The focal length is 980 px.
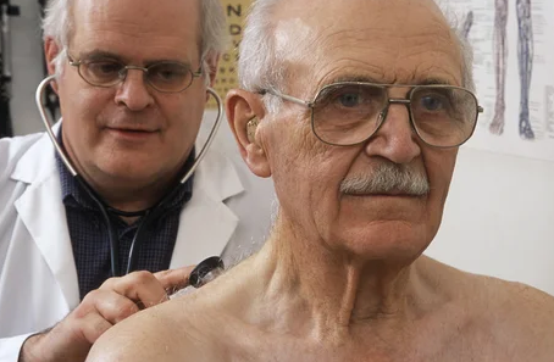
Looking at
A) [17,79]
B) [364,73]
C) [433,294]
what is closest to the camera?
[364,73]

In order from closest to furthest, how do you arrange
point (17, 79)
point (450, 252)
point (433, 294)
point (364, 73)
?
point (364, 73)
point (433, 294)
point (450, 252)
point (17, 79)

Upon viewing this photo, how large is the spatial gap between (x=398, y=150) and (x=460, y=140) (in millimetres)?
100

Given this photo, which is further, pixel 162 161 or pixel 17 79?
pixel 17 79

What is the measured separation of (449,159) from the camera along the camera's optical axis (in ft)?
3.67

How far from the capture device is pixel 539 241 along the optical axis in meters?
1.53

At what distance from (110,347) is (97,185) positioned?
31.1 inches

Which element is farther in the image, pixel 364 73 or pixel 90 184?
pixel 90 184

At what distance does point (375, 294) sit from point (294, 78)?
28 centimetres

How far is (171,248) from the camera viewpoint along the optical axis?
6.22 feet

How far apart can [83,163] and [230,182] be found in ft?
1.05

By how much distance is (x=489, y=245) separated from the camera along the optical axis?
1670mm

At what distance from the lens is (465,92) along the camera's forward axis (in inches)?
44.3

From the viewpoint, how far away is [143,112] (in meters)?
1.80

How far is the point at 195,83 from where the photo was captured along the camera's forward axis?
184 cm

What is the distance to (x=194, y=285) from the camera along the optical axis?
135 centimetres

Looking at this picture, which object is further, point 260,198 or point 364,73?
point 260,198

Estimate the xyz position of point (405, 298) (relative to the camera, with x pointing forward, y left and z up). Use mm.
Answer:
(1239, -163, -149)

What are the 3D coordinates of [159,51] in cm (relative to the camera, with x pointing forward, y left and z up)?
(178, 21, 23)

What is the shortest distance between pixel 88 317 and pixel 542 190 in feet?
2.35

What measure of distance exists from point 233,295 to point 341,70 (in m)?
0.32

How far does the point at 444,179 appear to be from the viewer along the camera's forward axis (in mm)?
1114

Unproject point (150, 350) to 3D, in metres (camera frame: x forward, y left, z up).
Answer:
(1.13, 0.15, -0.20)
